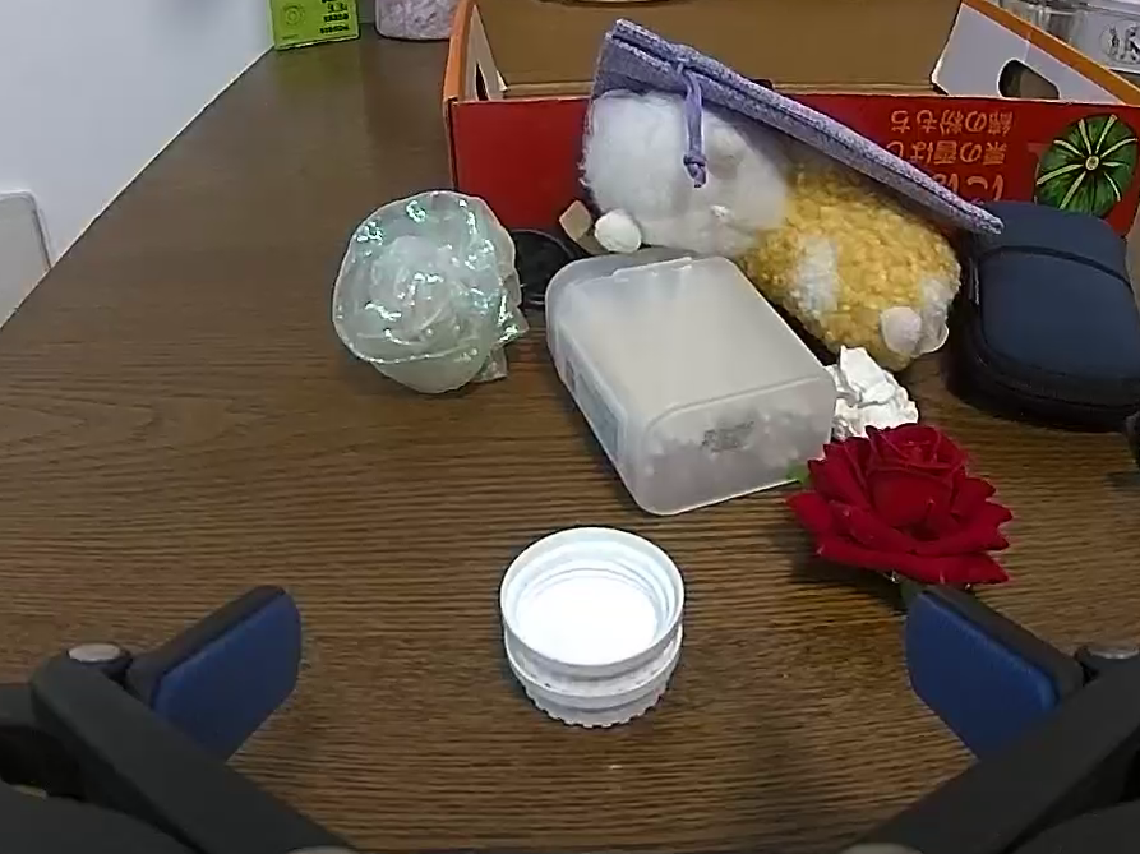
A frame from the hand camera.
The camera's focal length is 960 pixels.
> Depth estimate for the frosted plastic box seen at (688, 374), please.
26.8 centimeters
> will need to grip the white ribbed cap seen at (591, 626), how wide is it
4.1 centimeters
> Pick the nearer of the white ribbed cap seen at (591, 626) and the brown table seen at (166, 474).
the white ribbed cap
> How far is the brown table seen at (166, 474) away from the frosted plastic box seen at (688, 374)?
17.4 centimeters
